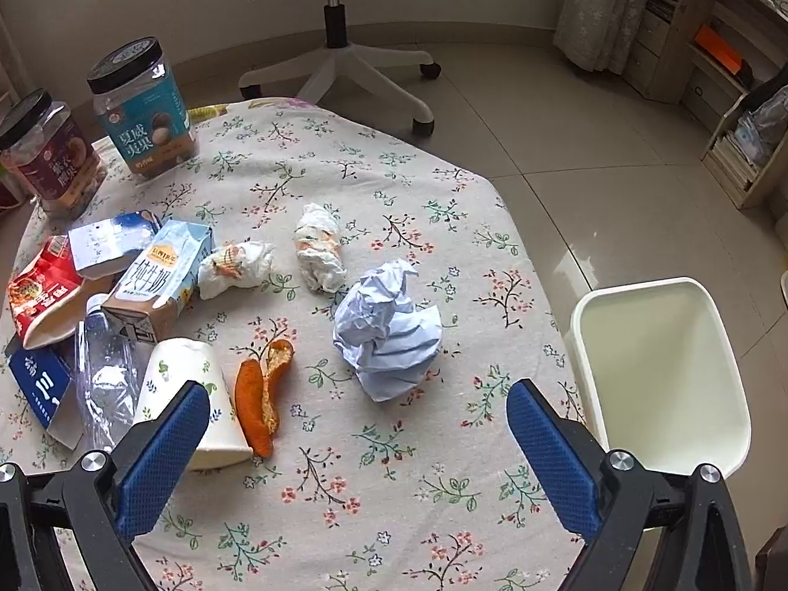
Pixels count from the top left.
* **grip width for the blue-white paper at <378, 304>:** 6.3 centimeters
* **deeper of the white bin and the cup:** The white bin
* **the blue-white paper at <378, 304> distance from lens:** 19.5 centimeters
